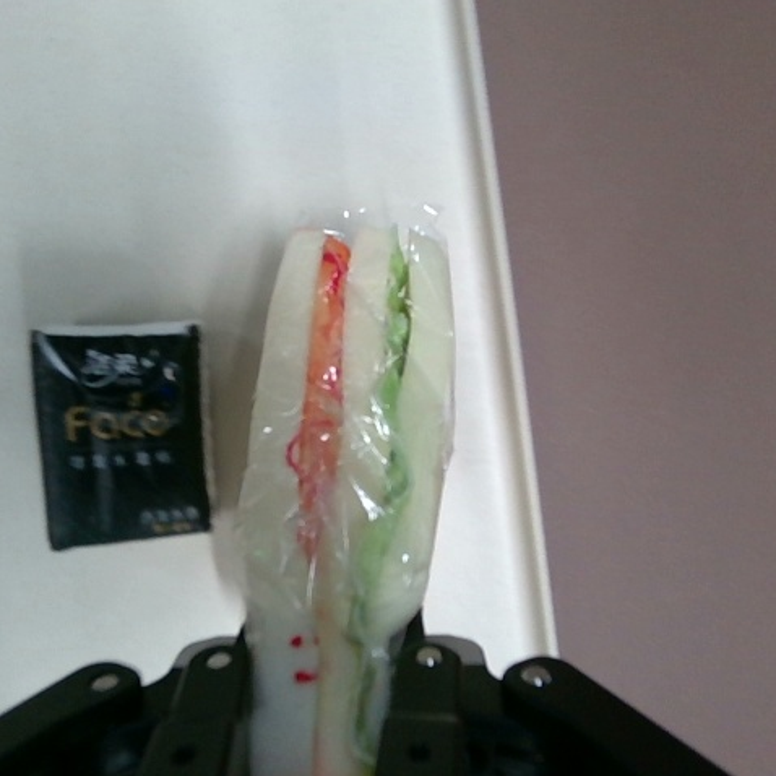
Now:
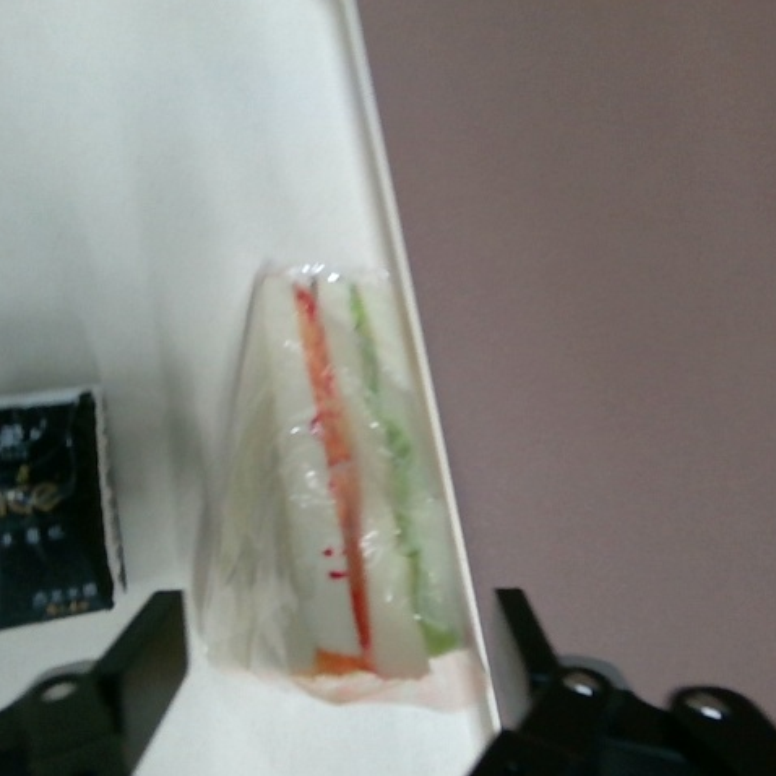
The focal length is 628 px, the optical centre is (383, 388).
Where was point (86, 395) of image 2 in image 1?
[193, 328]
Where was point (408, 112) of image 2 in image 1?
[505, 63]
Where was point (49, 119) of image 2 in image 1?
[157, 55]
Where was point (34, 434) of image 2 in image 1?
[146, 363]
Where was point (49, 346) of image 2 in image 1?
[152, 280]
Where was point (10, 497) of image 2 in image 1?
[123, 421]
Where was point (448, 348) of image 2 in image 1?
[530, 302]
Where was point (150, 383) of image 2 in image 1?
[245, 321]
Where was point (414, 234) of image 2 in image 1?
[504, 187]
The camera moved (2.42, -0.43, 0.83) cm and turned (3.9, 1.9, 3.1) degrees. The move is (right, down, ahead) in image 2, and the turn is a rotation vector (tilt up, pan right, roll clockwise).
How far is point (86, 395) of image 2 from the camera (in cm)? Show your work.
Match in image 1: (193, 328)
Lens distortion: small
With the camera's turn undone = (193, 328) rotated by (-3.9, -1.9, -3.1) degrees = (169, 381)
Parallax in x = 169 - 86 = 83 px
Pixels from centre = 169 - 383 = -214 px
Depth = (focal length * move right - pixels from centre * move ahead) / parallax = (628 * 2.42 - (-214) * 0.83) / 83 = (1519.76 - (-177.62)) / 83 = 1697.38 / 83 = 20.5 cm
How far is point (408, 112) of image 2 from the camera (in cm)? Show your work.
Match in image 1: (505, 63)
Lens distortion: small
With the camera's turn undone = (505, 63) rotated by (-3.9, -1.9, -3.1) degrees = (464, 112)
Parallax in x = 464 - 408 = 56 px
Pixels from centre = 464 - 383 = 81 px
Depth = (focal length * move right - pixels from centre * move ahead) / parallax = (628 * 2.42 - 81 * 0.83) / 56 = (1519.76 - 67.23) / 56 = 1452.53 / 56 = 25.9 cm
